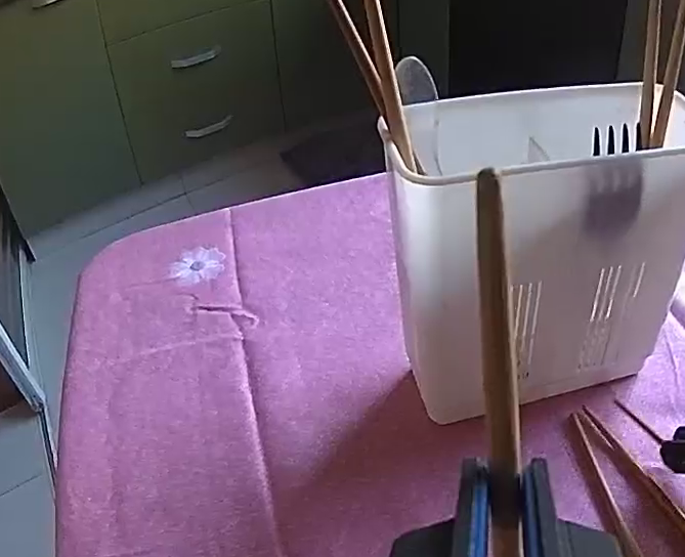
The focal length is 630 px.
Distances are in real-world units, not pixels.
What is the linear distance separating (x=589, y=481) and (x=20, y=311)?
61.48 inches

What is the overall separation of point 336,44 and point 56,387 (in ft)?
4.025

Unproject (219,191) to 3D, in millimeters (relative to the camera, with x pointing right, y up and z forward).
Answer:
(-380, 261, 1886)

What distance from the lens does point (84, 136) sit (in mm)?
1643

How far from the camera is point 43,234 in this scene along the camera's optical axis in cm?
175.7

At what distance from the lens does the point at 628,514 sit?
26.9 cm

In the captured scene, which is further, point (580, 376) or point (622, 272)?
point (580, 376)

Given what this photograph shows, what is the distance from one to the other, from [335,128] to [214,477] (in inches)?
71.64

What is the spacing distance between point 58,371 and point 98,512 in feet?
4.078

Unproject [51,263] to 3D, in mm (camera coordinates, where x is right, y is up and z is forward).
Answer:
(-878, 57, 1742)

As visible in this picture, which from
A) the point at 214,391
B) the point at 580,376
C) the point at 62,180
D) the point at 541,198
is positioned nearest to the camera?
the point at 541,198

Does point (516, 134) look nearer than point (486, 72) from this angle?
Yes

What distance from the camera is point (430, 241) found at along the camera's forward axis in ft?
0.786

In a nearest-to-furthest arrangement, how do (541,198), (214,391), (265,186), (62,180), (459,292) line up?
(541,198) < (459,292) < (214,391) < (62,180) < (265,186)

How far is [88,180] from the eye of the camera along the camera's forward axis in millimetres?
1731

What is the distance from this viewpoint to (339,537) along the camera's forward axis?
28.8 cm

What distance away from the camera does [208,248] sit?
1.556ft

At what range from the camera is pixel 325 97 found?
6.330 feet

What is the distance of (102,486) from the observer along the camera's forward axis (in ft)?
1.072

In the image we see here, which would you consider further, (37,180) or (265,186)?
(265,186)

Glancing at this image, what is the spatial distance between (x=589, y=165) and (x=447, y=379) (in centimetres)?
12.7

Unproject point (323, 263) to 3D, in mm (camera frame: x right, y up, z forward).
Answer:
(-14, 10, 441)

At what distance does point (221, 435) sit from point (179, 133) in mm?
1583
